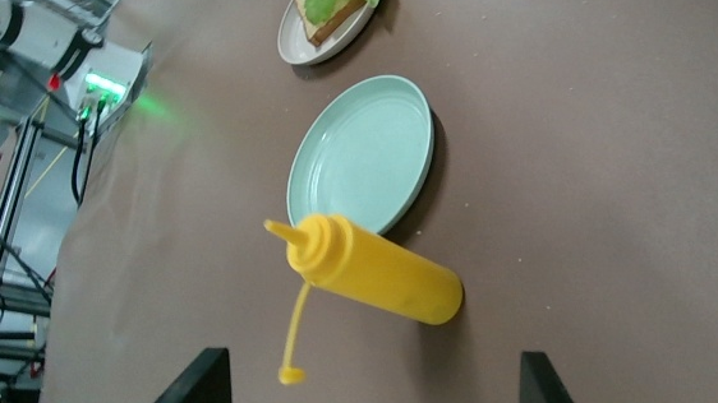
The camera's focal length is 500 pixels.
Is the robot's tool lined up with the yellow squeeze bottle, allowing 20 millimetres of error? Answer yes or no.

no

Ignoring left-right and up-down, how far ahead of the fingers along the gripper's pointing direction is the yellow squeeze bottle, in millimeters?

~146 millimetres

